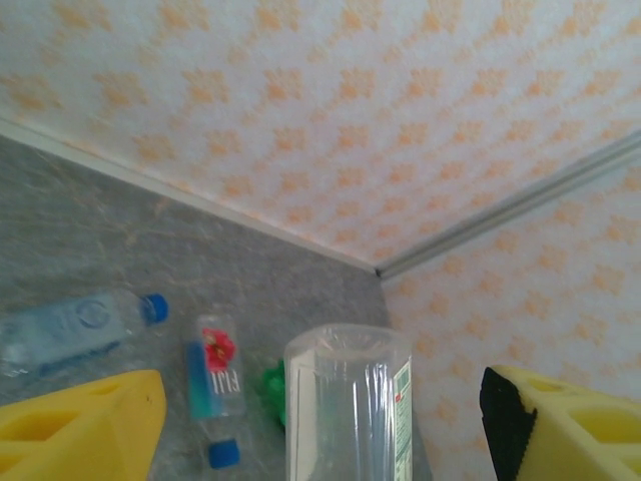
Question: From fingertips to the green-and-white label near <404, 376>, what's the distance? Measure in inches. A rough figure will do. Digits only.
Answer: 5

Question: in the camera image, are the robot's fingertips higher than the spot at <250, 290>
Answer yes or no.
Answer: No.

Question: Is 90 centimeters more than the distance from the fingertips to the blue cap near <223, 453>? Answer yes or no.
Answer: Yes.

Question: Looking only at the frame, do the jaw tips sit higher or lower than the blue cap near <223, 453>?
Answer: Higher.

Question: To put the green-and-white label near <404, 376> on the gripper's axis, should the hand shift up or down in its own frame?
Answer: down

